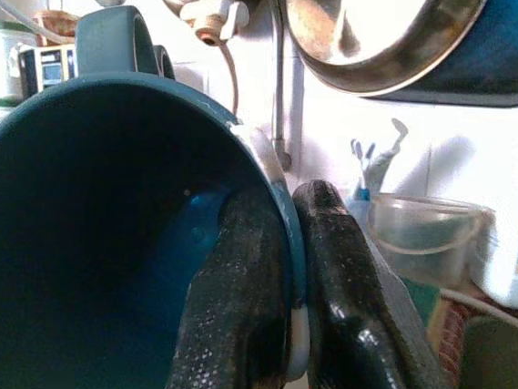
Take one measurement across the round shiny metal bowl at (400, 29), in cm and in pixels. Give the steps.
True span ≈ 21.8 cm
Edges: (289, 29), (469, 29)
Apparent span = 469 - 289 = 180 px
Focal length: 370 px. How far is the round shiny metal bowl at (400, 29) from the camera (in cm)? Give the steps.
Depth = focal length × true span / apparent span = 370 × 21.8 / 180 = 44.8 cm
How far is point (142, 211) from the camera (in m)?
0.15
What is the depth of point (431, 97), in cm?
45.1
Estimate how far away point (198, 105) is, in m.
0.08
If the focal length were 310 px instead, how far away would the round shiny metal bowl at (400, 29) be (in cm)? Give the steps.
Depth = focal length × true span / apparent span = 310 × 21.8 / 180 = 37.5 cm
